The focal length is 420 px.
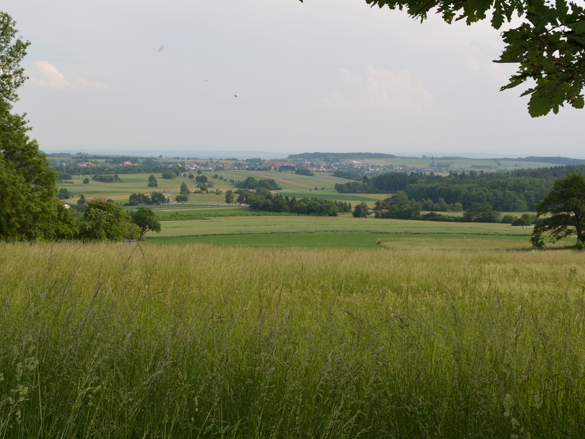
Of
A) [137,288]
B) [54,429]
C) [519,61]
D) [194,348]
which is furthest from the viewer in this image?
[137,288]

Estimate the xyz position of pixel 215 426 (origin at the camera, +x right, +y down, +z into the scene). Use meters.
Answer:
(-0.43, 1.14, 2.38)

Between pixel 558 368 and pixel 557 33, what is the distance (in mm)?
2183

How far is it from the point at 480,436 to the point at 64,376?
7.82ft

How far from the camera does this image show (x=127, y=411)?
2180 mm

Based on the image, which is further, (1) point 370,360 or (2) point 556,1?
(1) point 370,360

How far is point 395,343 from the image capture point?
356 centimetres

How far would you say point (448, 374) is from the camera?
3.18 meters

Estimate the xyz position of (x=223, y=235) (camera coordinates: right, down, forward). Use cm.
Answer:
(-1049, 228, 6310)

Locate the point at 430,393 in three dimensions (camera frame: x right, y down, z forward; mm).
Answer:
(874, 1109, 2836)

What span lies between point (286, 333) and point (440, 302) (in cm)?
293

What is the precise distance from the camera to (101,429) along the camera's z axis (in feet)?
6.82

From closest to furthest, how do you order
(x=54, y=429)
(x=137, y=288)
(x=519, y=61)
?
(x=54, y=429) → (x=519, y=61) → (x=137, y=288)

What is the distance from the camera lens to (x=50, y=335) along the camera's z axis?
3083 mm

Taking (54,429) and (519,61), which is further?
(519,61)

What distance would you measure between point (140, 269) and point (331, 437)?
5490mm

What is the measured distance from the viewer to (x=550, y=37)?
2.50 m

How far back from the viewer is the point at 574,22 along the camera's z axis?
2.34m

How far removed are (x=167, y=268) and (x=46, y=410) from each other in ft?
16.6

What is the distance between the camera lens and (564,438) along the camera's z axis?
98.6 inches

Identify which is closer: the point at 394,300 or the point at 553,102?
the point at 553,102

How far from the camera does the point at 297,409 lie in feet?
8.02

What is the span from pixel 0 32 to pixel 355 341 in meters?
28.7
